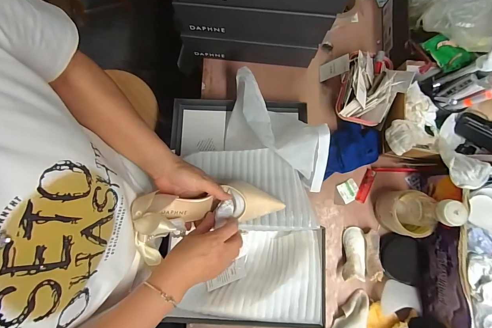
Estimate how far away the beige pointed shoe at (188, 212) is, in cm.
43.9
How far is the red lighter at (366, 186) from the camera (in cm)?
62.1
